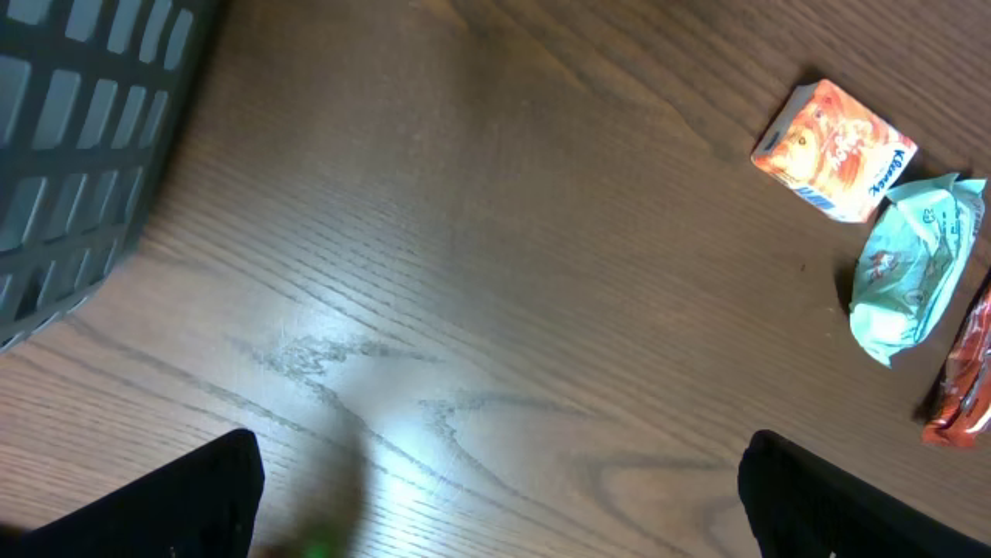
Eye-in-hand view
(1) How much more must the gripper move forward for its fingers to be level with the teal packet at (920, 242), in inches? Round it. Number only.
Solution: 8
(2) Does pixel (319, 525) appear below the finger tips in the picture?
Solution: yes
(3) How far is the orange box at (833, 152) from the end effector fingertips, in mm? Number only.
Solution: 284
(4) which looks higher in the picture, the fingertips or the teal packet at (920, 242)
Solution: the teal packet at (920, 242)
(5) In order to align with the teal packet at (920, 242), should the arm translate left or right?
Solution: right
